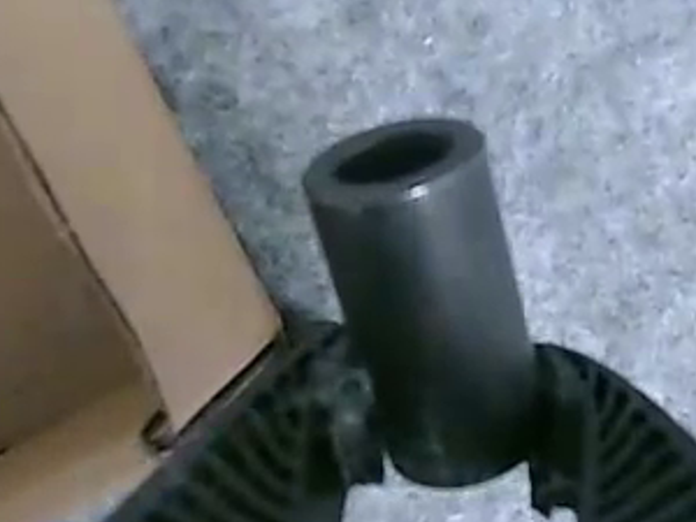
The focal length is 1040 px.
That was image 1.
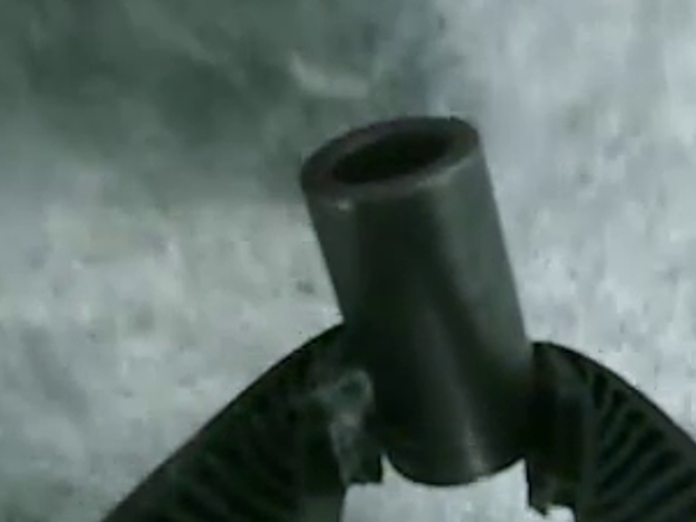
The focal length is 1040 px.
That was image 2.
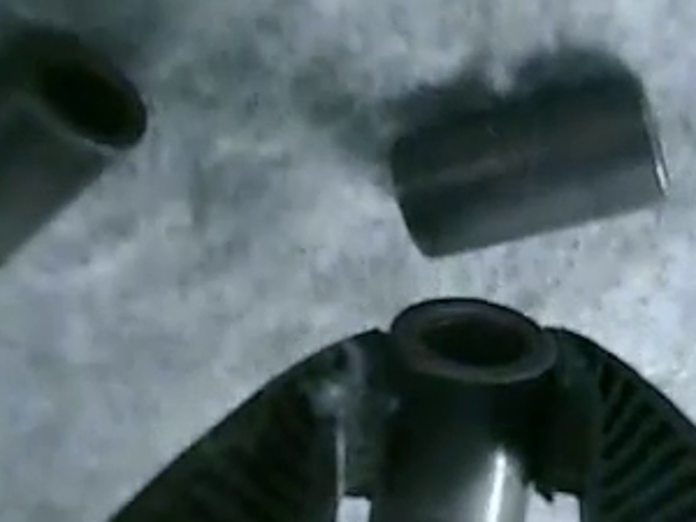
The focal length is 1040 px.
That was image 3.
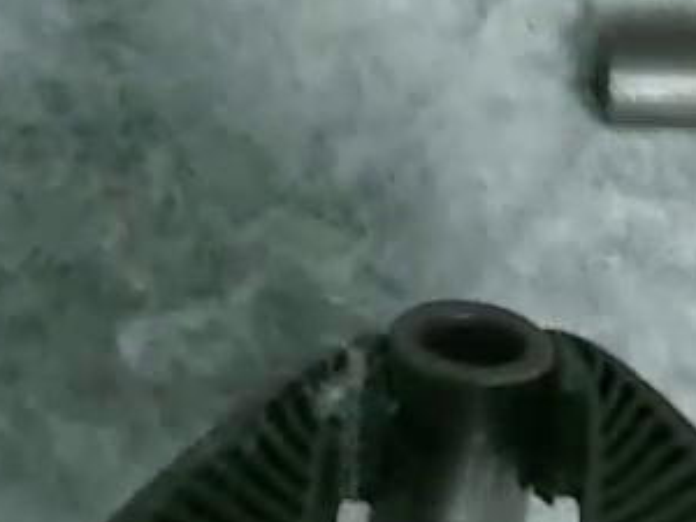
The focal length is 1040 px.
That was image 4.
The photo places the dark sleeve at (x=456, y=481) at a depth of 11.6 cm.
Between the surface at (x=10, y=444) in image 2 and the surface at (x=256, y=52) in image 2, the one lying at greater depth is the surface at (x=10, y=444) in image 2.
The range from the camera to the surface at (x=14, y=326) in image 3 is 17.9 cm.
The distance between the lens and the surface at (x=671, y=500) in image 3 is 9.6 cm.
